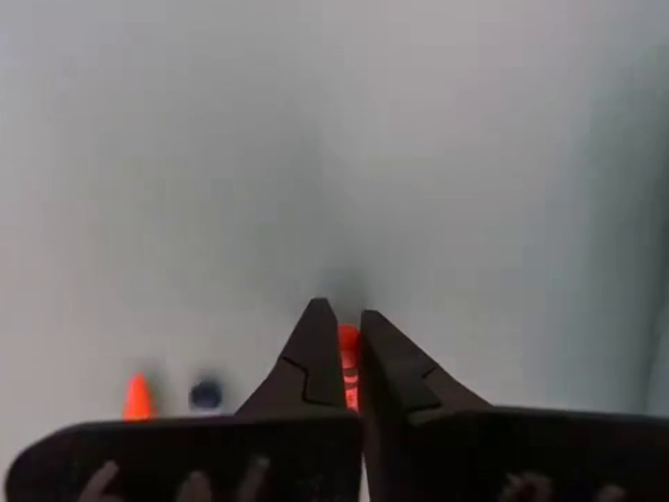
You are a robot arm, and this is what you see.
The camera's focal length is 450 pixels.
(1) Estimate the camera's range to the spot at pixel (365, 278). Report lengths in inches. Round it.
Solution: 5
(2) What distance is the spot at pixel (112, 317) from the camera at? Report lengths in inches. Round it.
Solution: 4
(3) Which is farther from the spot the photo was taken from, the spot at pixel (255, 87) or the spot at pixel (632, 301)?
Solution: spot at pixel (632, 301)
